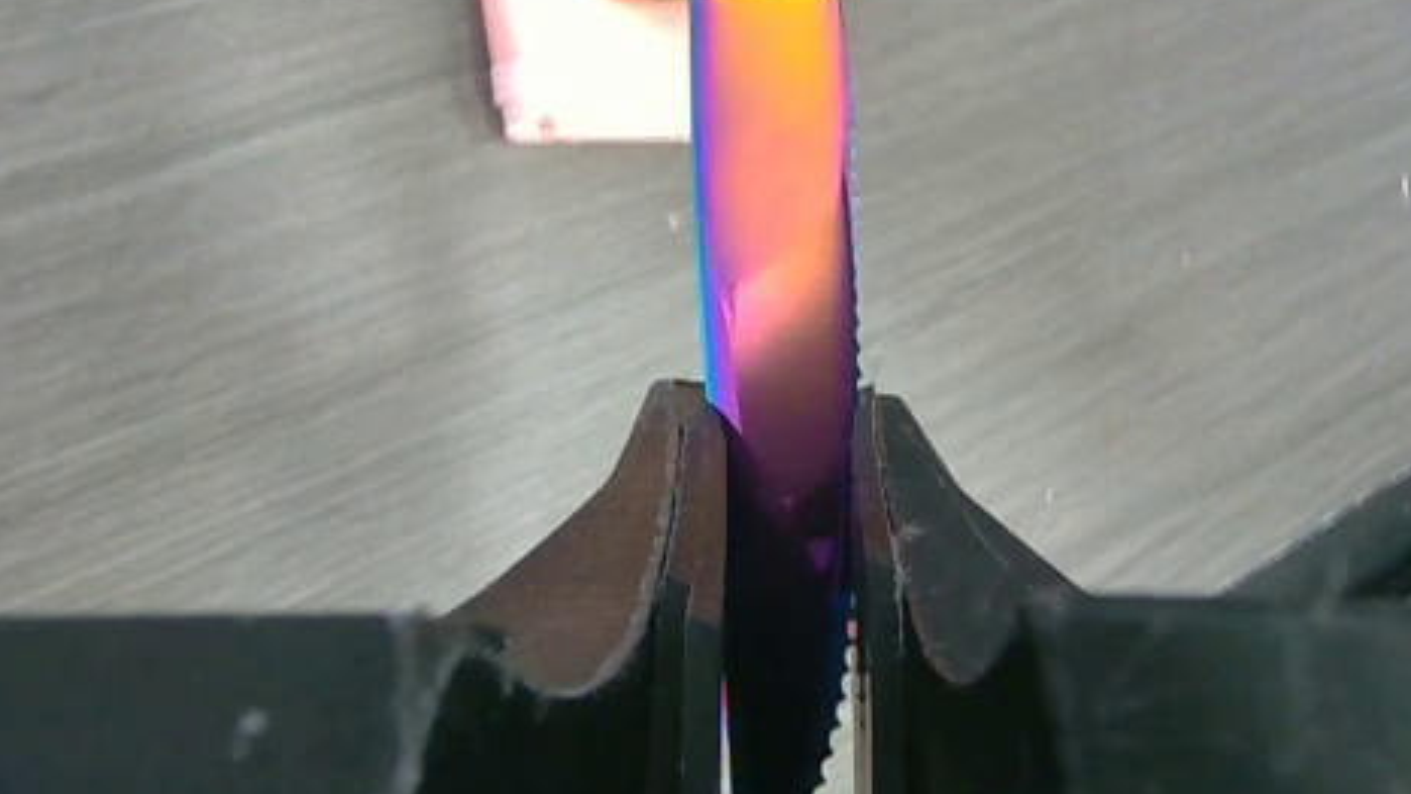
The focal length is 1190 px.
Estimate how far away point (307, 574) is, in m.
0.274
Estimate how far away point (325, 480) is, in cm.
27.8
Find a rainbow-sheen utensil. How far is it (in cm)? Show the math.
Pixel: (770, 56)
Edge pixels: (702, 224), (850, 215)
Size in pixels = √((850 - 702)² + (224 - 215)²) = 148 px
Actual size ≈ 1.7 cm
Distance = focal length × actual size / size in pixels = 1190 × 1.7 / 148 = 13.7 cm
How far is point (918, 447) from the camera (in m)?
0.122
